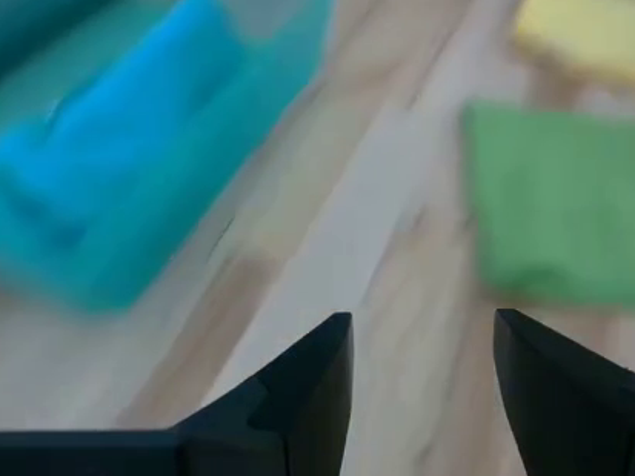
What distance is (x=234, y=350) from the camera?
0.228m

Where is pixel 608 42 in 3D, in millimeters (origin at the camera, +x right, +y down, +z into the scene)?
(240, -163, 387)

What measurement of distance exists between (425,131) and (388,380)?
170 millimetres

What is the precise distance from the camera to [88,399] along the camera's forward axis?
0.701 feet

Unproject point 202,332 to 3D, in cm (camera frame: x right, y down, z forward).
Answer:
(-5.2, 4.3, 23.2)

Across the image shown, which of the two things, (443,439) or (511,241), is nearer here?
(443,439)

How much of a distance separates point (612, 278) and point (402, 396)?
13.7 centimetres

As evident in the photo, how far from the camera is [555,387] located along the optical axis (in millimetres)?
72

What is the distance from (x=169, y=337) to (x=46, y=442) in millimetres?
201

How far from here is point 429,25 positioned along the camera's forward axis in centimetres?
39.3

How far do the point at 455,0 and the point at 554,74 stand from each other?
4.50 inches

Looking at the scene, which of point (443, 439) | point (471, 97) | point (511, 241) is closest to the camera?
point (443, 439)

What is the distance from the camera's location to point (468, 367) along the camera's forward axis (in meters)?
0.226

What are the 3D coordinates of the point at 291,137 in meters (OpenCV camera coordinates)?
(-0.015, -0.062, 0.310)

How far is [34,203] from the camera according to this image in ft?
0.680

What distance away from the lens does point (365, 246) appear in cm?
26.4

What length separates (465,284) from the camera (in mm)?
252

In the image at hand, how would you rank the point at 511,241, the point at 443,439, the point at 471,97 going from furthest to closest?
1. the point at 471,97
2. the point at 511,241
3. the point at 443,439

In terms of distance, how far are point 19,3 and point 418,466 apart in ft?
1.107

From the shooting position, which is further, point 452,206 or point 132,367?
point 452,206

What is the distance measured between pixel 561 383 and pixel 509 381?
0.022 meters

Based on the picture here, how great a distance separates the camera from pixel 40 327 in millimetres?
231

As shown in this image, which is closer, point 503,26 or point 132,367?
point 132,367
